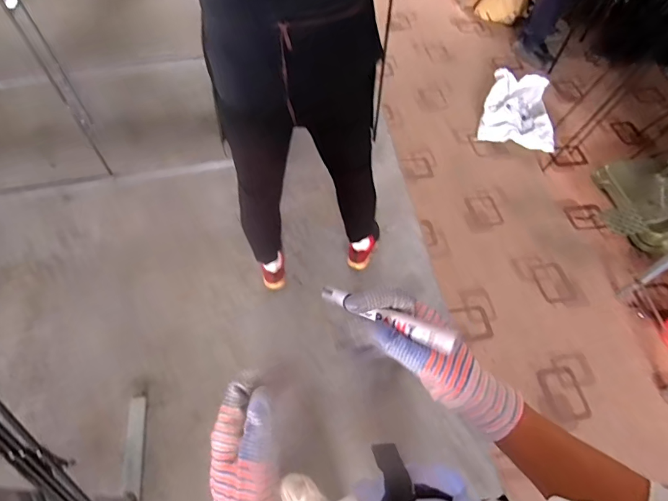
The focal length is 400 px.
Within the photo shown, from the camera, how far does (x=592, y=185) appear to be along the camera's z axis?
1956 millimetres

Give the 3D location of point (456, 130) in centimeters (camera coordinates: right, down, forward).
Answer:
(65.6, -64.3, 216.2)

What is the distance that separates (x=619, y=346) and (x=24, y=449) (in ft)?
5.783

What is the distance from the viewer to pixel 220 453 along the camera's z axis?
0.305 metres

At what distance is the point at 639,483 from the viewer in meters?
0.321

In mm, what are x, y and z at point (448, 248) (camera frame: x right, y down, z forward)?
(482, -7, 1701)

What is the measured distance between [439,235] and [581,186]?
2.667 ft

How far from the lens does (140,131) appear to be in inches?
76.34

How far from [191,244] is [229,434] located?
145.7 centimetres

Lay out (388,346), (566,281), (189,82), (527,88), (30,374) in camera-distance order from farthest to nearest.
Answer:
1. (527,88)
2. (189,82)
3. (566,281)
4. (30,374)
5. (388,346)

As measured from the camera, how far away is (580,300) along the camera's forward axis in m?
1.586

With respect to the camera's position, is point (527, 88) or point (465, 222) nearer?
point (465, 222)

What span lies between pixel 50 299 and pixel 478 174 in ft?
6.189

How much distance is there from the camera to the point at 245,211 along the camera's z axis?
1.274 m

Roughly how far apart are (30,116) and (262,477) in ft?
8.293

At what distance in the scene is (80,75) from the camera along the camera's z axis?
1.784 m

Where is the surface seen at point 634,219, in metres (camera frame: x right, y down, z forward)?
(1.284, -0.134, 1.724)

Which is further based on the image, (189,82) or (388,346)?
(189,82)

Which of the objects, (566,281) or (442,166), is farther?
(442,166)

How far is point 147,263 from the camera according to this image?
5.288 feet

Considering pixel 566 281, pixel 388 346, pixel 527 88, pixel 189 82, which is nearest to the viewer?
pixel 388 346

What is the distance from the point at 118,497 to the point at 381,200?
1.377m

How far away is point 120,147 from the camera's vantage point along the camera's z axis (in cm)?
192.5
